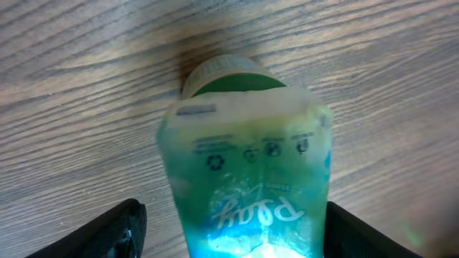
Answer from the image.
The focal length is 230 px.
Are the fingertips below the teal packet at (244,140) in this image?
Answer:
yes
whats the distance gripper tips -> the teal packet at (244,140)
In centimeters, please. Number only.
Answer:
4.4
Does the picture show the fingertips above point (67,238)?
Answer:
yes
